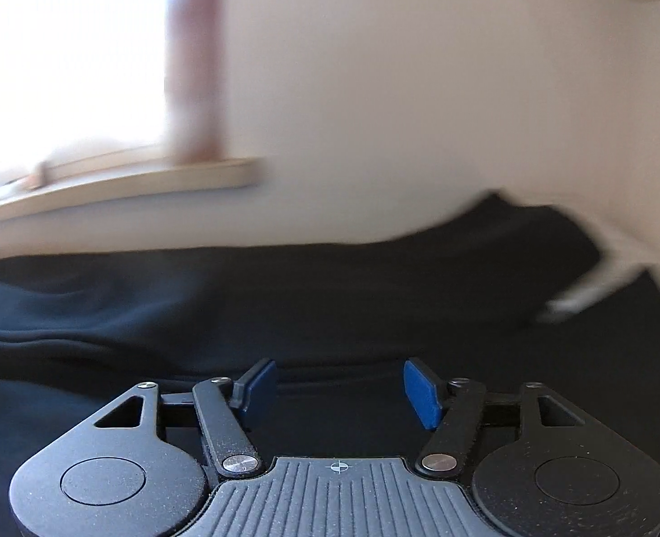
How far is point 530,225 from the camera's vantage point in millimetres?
273

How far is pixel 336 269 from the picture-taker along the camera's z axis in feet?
1.064

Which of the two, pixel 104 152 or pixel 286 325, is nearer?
pixel 286 325

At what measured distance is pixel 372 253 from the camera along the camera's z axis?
0.350m

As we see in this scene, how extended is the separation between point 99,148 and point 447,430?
1.985 feet

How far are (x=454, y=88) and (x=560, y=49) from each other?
0.595ft

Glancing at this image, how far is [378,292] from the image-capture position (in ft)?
0.923

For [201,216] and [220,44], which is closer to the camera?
[220,44]

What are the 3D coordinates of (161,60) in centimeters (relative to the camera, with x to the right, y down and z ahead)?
(-20.1, -25.0, 31.2)

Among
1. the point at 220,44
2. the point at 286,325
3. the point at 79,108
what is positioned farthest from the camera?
the point at 79,108

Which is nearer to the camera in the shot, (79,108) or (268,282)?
(268,282)

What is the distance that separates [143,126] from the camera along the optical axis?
0.410 metres

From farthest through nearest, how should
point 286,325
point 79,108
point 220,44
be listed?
point 79,108, point 220,44, point 286,325

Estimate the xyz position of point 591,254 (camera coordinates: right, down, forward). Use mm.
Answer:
(220, -16, 224)

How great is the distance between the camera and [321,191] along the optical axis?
1.281 ft

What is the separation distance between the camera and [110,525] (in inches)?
1.35

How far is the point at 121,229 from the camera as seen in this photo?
40.8 cm

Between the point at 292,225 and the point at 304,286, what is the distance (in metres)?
0.135

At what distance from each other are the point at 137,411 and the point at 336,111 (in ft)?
1.163

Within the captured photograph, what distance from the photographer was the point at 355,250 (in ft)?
1.183

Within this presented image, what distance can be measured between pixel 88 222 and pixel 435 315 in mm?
472

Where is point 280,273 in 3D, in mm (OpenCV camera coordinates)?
(-47, 4, 319)

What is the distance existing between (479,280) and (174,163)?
35.3 cm
